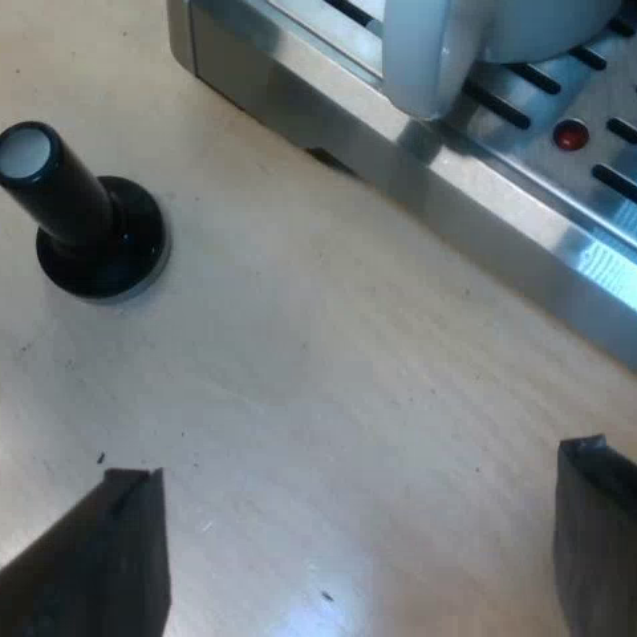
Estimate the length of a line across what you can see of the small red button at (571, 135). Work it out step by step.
Real size ≈ 1.1 cm
Edge pixels: (552, 135), (589, 135)
Size in pixels = 589 − 552 = 37 px
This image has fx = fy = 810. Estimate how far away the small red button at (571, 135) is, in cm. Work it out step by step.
Depth = focal length × real size ÷ size in pixels = 810 × 1.1 ÷ 37 = 24.1 cm
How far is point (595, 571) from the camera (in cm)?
10.5
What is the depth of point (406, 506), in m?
0.280
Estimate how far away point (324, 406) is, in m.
0.294
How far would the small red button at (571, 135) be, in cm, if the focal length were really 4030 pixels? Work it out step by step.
Depth = focal length × real size ÷ size in pixels = 4030 × 1.1 ÷ 37 = 119.8 cm
